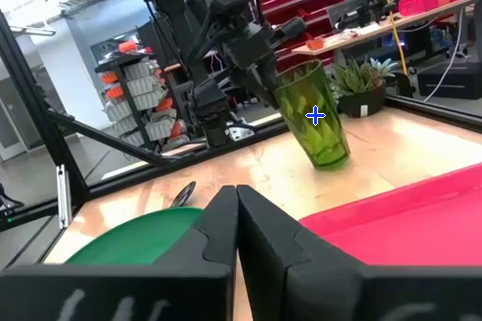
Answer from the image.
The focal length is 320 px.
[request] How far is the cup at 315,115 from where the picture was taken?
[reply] 48.9 cm
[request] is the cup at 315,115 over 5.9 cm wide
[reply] yes
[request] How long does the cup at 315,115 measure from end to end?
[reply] 17.4 cm
